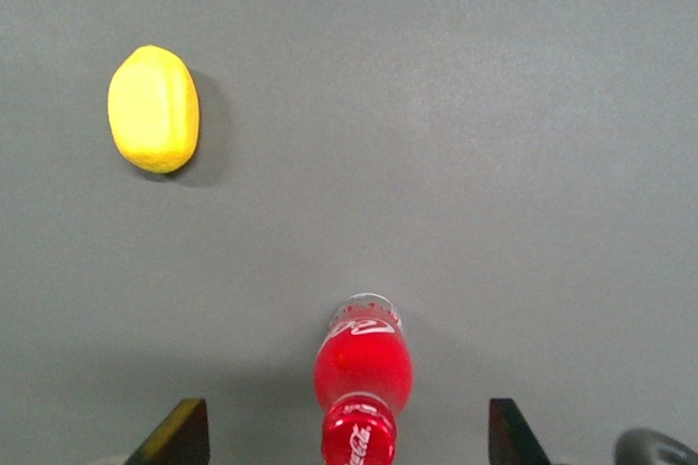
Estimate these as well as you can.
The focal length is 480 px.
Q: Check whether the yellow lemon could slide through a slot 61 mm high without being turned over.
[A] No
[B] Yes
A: B
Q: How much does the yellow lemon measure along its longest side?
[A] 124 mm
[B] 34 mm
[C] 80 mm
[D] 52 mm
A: C
